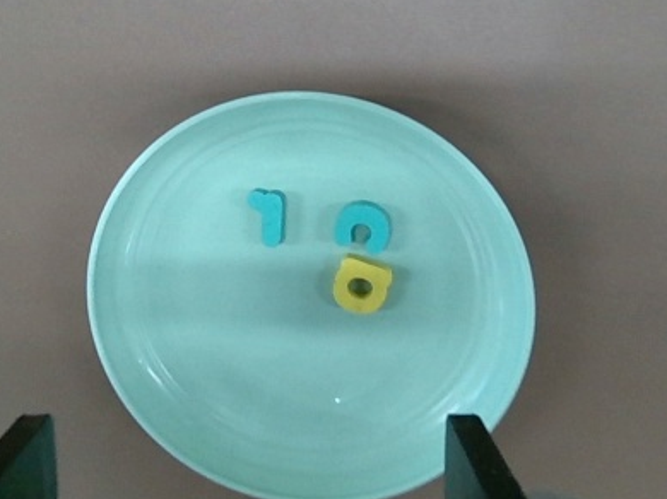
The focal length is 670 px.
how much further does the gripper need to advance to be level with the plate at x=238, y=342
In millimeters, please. I'd say 151 millimeters.
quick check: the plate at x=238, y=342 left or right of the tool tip Left, I think.
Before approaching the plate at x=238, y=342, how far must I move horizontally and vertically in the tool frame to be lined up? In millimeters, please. It's 17 millimeters left and 30 millimeters down.
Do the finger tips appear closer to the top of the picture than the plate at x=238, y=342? No.
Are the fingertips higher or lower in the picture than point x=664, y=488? In the picture, the fingertips appear higher than point x=664, y=488.
